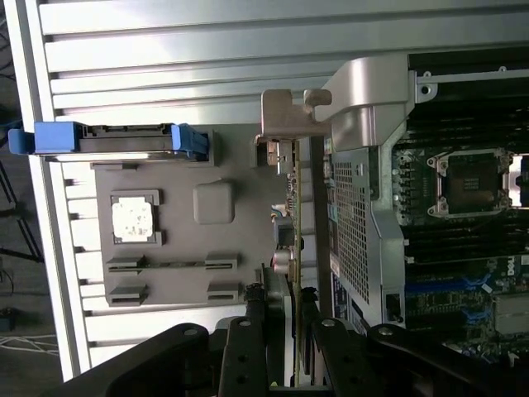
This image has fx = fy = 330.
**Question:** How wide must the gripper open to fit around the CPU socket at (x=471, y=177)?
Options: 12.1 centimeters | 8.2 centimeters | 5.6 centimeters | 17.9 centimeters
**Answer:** 8.2 centimeters

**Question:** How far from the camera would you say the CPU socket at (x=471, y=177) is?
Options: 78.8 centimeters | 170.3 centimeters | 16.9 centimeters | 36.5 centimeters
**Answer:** 36.5 centimeters

